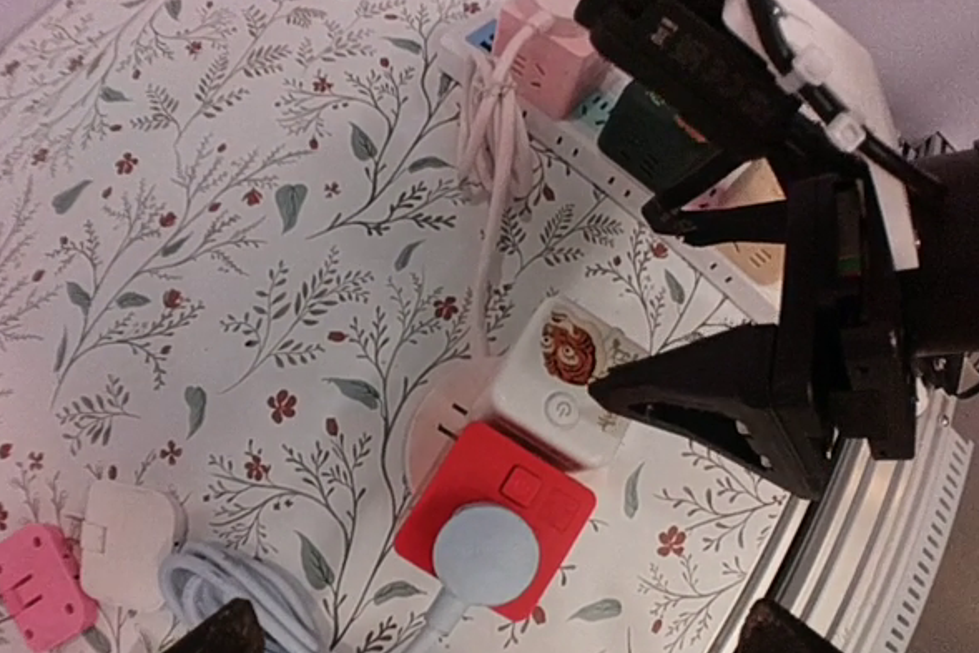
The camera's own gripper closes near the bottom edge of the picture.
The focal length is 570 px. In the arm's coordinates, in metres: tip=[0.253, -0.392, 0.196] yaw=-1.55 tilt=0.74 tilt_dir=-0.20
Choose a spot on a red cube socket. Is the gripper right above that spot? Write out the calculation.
Red cube socket: at (489, 469)
Going straight down, the gripper lands at: (448, 583)
Error right in the picture ≈ 0.016 m
Error up in the picture ≈ 0.041 m
Picture right, in the arm's axes = (cos(yaw), sin(yaw)) = (cos(-1.55), sin(-1.55)) = (0.021, -1.000)
Picture up, in the arm's axes = (-sin(yaw), cos(yaw)) = (1.000, 0.021)
Move = error right × picture right + error up × picture up = 0.016 × (0.021, -1.000) + 0.041 × (1.000, 0.021) = (0.041, -0.015) m
Goal = tip + move = (0.253, -0.392) + (0.041, -0.015) = (0.294, -0.407) m
Length of the move = √(0.041² + (-0.015)²) = 0.044 m
Lined up (within 0.02 m)? 0.044 ≥ 0.02, so no
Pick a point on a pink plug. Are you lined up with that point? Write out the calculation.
Pink plug: at (34, 564)
Going straight down, the gripper lands at: (448, 583)
Error right in the picture ≈ -0.219 m
Error up in the picture ≈ -0.024 m (measured parallel to the ground, though from here the point appears above the landing spot)
Picture right, in the arm's axes = (cos(yaw), sin(yaw)) = (cos(-1.55), sin(-1.55)) = (0.021, -1.000)
Picture up, in the arm's axes = (-sin(yaw), cos(yaw)) = (1.000, 0.021)
Move = error right × picture right + error up × picture up = -0.219 × (0.021, -1.000) + (-0.024) × (1.000, 0.021) = (-0.029, 0.218) m
Goal = tip + move = (0.253, -0.392) + (-0.029, 0.218) = (0.224, -0.174) m
Length of the move = √((-0.029)² + 0.218²) = 0.220 m
Lined up (within 0.02 m)? 0.220 ≥ 0.02, so no
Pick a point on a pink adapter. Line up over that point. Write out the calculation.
Pink adapter: at (559, 67)
Going straight down, the gripper lands at: (448, 583)
Error right in the picture ≈ 0.056 m
Error up in the picture ≈ 0.259 m
Picture right, in the arm's axes = (cos(yaw), sin(yaw)) = (cos(-1.55), sin(-1.55)) = (0.021, -1.000)
Picture up, in the arm's axes = (-sin(yaw), cos(yaw)) = (1.000, 0.021)
Move = error right × picture right + error up × picture up = 0.056 × (0.021, -1.000) + 0.259 × (1.000, 0.021) = (0.260, -0.051) m
Goal = tip + move = (0.253, -0.392) + (0.260, -0.051) = (0.513, -0.443) m
Length of the move = √(0.260² + (-0.051)²) = 0.265 m
Lined up to begin with (within 0.02 m)? 0.265 ≥ 0.02, so no
